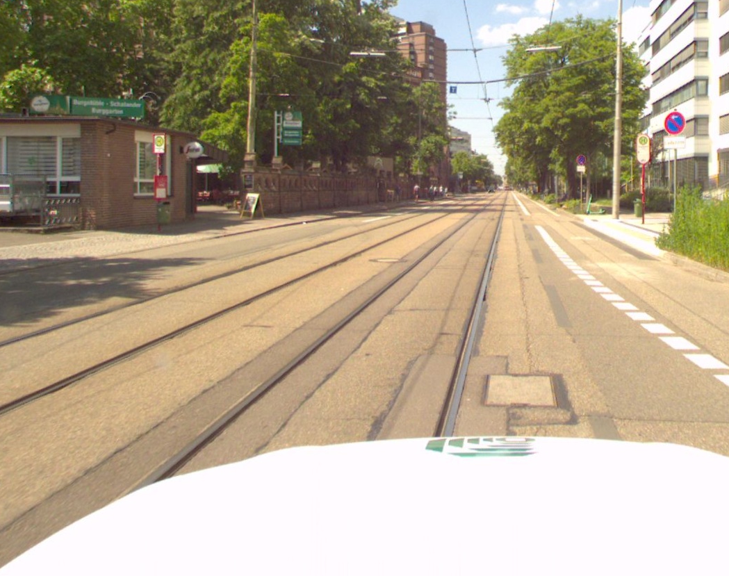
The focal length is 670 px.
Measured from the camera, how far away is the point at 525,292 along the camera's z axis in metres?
9.52

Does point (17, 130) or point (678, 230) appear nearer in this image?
point (678, 230)

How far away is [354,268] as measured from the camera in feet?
42.5

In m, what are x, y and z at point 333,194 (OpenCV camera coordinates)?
(-1.75, -6.09, 44.39)

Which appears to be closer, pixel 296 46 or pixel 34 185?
pixel 34 185

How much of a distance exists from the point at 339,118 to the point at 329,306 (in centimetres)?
4844

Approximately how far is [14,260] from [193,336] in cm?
953

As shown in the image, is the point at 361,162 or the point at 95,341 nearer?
the point at 95,341

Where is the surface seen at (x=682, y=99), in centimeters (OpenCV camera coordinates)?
(2759, -1593, 5329)

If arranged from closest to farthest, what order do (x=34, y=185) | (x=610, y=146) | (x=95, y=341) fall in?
(x=95, y=341), (x=34, y=185), (x=610, y=146)

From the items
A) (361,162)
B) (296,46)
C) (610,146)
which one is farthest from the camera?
(361,162)

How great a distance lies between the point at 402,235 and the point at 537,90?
24105mm

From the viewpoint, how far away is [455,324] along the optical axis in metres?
7.62

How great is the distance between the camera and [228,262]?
14460mm

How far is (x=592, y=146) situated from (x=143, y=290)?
32637mm

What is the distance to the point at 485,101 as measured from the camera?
3014 cm

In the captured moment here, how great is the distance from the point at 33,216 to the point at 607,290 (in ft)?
57.0

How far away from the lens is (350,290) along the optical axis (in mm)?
10275

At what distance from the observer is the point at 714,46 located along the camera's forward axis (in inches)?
1878

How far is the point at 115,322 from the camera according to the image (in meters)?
8.50

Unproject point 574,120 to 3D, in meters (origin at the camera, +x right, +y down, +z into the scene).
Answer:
(11.96, -9.26, 35.95)

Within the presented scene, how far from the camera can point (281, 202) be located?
3450 centimetres

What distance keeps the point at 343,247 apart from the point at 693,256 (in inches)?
340
